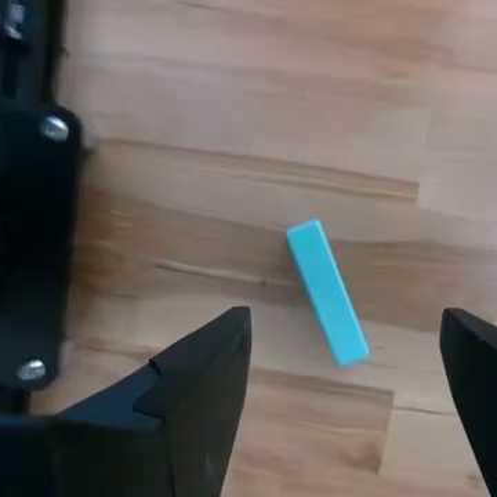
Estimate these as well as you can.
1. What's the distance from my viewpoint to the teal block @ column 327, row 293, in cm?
18.4 centimetres
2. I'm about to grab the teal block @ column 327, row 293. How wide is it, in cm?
1.5 centimetres
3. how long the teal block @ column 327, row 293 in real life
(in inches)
2.4 inches
